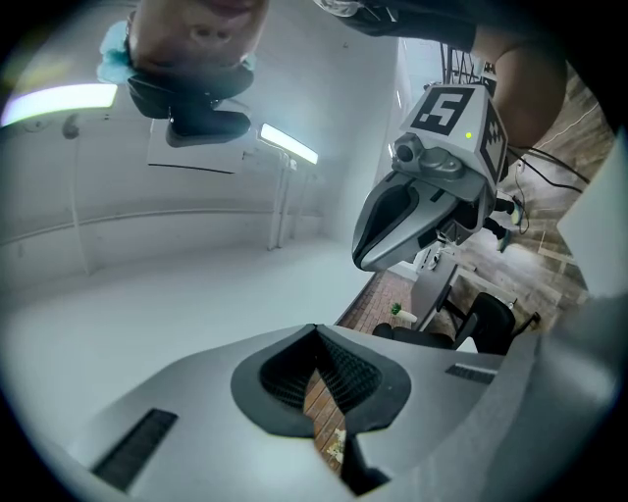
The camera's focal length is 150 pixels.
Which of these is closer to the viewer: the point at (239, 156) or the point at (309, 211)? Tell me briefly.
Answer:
the point at (239, 156)
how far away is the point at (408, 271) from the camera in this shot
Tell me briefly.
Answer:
Roughly 2.76 m.
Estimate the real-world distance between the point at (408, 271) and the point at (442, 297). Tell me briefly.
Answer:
Roughly 1.95 m.
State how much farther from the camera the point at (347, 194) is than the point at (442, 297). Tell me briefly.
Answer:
2.34 m.
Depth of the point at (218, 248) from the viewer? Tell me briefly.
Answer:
Maybe 1.72 m.
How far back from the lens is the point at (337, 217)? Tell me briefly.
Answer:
That's 3.56 m.
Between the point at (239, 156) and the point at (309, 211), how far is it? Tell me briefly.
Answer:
I get 1.86 m.
